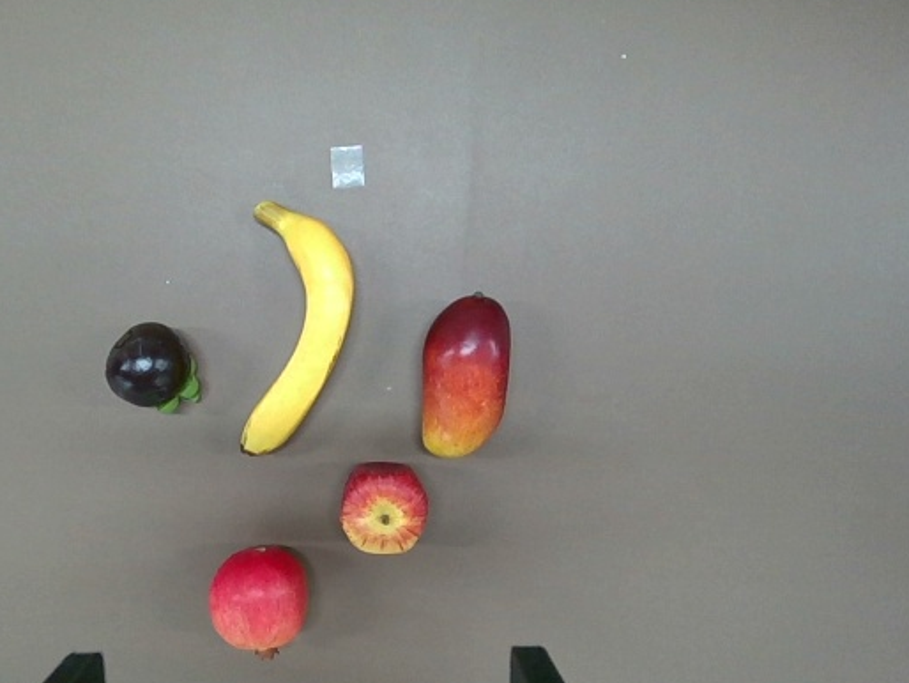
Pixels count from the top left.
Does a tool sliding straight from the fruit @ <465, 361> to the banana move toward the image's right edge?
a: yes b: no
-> b
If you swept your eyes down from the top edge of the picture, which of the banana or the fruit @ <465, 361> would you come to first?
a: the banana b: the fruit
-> a
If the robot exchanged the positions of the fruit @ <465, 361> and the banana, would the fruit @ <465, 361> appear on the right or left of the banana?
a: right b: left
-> b
